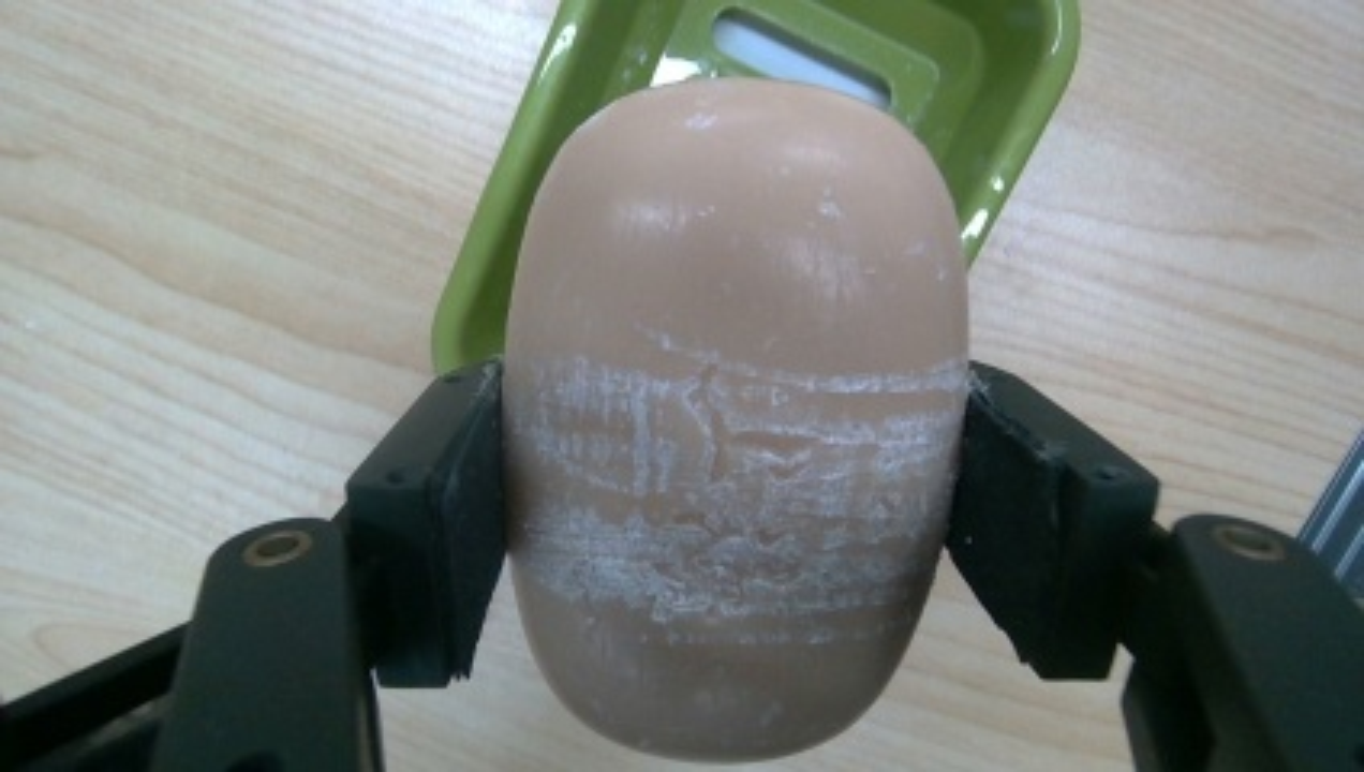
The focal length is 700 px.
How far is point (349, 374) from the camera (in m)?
0.178
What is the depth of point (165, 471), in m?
0.186
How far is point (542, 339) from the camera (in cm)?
7.7
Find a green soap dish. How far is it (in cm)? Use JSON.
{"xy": [960, 62], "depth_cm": 14.7}
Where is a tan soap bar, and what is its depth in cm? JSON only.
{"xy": [735, 381], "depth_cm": 7.2}
